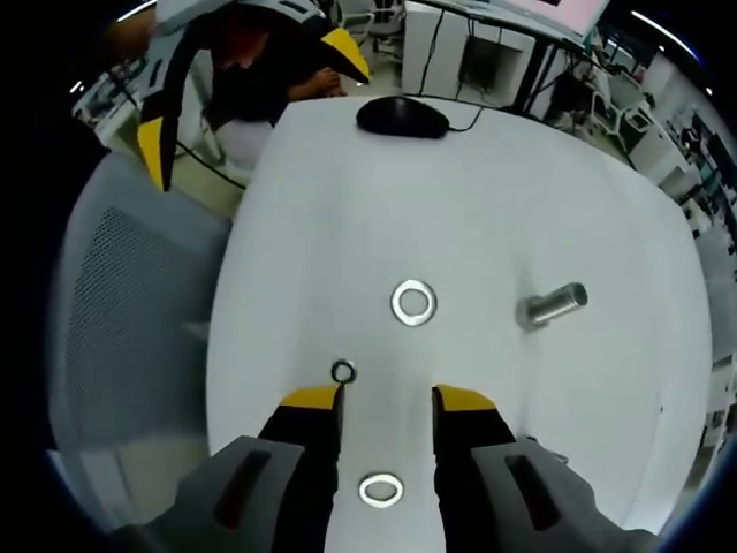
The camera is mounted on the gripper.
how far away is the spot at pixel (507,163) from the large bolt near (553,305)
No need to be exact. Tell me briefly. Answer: Approximately 0.19 metres.
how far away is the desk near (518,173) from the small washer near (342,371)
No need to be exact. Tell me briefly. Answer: Approximately 0.28 metres.
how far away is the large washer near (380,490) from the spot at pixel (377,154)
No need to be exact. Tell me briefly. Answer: Approximately 0.31 metres.
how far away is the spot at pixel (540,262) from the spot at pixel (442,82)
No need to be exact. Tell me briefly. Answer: Approximately 1.77 metres.
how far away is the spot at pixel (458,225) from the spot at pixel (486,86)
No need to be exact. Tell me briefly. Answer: Approximately 2.11 metres.
